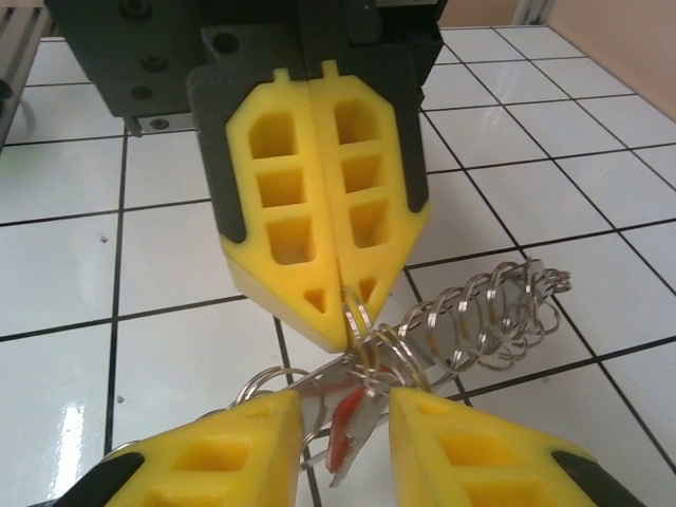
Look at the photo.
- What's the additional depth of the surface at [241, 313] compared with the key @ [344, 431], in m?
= 0.162
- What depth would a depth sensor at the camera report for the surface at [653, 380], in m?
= 0.270
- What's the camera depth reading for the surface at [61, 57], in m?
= 0.460
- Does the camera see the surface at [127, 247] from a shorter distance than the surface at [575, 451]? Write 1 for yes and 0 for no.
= 0
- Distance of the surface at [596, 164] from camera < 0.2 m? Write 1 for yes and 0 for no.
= 0
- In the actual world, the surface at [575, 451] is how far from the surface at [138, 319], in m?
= 0.261
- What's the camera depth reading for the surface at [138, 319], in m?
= 0.266
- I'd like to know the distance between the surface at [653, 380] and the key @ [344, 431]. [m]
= 0.260
